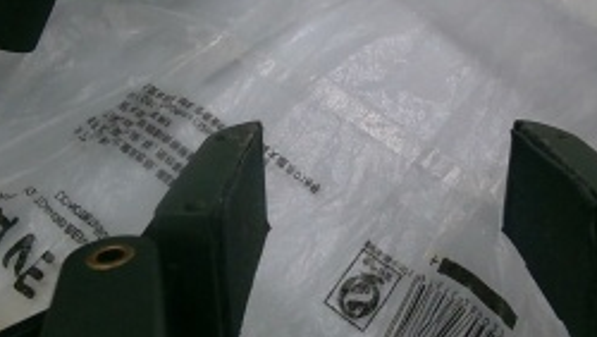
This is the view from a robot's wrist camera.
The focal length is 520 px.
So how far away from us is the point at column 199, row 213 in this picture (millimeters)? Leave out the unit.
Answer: 73
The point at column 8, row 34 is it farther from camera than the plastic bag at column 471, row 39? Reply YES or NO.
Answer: NO
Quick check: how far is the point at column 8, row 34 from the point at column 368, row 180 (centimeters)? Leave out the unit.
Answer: 11
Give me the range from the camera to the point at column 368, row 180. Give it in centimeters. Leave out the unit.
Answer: 16
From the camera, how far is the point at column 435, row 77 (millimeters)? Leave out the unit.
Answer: 170
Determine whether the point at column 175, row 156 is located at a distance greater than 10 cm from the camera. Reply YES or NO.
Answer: YES
